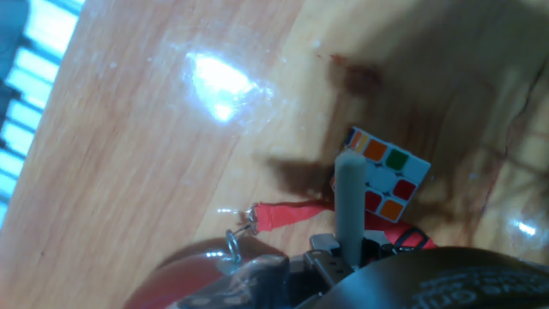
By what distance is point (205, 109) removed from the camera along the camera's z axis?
0.345 m

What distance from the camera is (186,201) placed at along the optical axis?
361 mm

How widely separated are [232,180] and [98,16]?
0.588ft

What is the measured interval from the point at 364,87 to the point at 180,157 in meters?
0.176

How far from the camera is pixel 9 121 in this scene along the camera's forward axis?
0.345 m

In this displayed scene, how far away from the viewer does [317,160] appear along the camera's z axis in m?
0.356

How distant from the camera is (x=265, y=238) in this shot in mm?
369

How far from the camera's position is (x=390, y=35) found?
0.336 meters

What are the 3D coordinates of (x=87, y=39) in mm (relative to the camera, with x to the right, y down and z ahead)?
(-164, -99, 331)

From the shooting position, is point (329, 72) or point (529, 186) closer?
point (329, 72)

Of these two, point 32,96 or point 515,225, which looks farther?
point 515,225

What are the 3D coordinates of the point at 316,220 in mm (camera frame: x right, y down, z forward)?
(34, 60, 367)

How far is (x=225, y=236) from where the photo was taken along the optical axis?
0.368m

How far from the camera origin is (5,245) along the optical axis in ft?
1.192

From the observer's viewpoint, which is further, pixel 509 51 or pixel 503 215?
pixel 503 215

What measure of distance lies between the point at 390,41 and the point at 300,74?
0.082 m

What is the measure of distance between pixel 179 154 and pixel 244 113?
0.069m

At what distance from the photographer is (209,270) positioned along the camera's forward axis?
0.300m

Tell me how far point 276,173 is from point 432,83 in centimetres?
16.1

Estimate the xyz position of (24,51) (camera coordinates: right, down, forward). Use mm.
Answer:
(-219, -90, 333)

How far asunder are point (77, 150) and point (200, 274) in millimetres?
162
